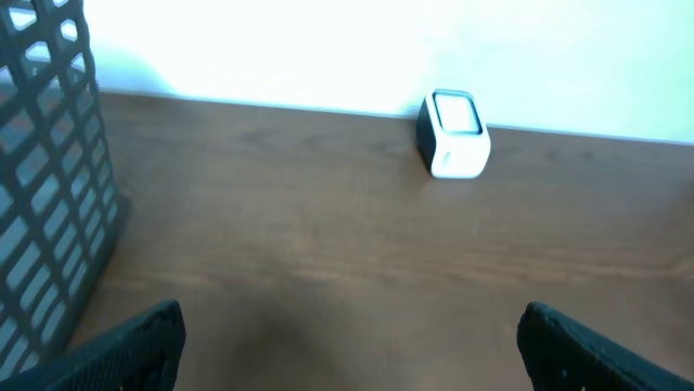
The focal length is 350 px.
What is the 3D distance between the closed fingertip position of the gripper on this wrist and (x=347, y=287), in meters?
0.283

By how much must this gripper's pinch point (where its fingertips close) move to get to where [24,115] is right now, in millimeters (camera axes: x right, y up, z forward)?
(-176, 78, 94)

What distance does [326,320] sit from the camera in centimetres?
34.1

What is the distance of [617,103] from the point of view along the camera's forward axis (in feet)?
2.233

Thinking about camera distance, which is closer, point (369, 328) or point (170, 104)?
point (369, 328)

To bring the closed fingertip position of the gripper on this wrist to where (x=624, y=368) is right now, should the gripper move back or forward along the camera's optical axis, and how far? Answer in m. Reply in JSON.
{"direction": "back", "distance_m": 0.035}

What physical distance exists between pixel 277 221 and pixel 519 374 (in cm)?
29.9

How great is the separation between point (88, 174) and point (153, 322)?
246 mm

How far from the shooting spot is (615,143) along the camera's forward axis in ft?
2.369

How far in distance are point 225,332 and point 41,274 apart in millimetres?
145

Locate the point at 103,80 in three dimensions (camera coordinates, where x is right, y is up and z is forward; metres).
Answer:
(-0.380, 0.179, 0.539)

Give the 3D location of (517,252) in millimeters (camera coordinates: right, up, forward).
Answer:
(216, -71, 449)

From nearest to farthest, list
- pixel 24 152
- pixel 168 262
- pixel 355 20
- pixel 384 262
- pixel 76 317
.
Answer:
pixel 24 152
pixel 76 317
pixel 168 262
pixel 384 262
pixel 355 20

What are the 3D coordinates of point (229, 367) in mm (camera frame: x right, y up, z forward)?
(-101, -144, 296)

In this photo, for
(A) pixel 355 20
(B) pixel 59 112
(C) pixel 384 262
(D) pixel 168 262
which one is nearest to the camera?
(B) pixel 59 112

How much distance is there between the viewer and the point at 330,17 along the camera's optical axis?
0.510 metres

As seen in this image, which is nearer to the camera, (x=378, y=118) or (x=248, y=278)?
(x=248, y=278)

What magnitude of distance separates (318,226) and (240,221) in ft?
0.299

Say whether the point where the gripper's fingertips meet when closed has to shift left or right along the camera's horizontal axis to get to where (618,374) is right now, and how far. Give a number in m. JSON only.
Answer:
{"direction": "right", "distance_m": 0.048}

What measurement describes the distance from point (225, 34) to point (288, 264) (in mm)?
355

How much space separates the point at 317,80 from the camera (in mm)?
574

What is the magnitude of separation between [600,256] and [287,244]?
41.4 cm

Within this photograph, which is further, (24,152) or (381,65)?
(381,65)

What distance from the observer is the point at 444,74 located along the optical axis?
59.2 cm

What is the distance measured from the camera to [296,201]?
449 millimetres

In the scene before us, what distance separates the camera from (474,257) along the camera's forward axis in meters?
0.431

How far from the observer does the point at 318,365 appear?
30.9 cm
